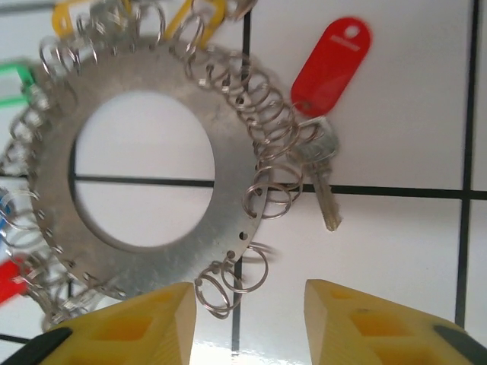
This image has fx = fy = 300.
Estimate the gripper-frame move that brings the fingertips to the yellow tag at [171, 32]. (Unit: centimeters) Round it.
4 centimeters to the left, 7 centimeters up, 11 centimeters forward
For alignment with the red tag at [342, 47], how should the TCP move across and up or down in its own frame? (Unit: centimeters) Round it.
4 centimeters to the right, 7 centimeters up
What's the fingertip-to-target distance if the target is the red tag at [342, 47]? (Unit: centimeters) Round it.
12 centimeters
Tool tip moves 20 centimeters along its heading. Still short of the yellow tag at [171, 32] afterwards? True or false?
false
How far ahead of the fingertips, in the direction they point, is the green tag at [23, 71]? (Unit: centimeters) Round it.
12 centimeters
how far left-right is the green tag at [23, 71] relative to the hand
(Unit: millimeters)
132 millimeters to the left
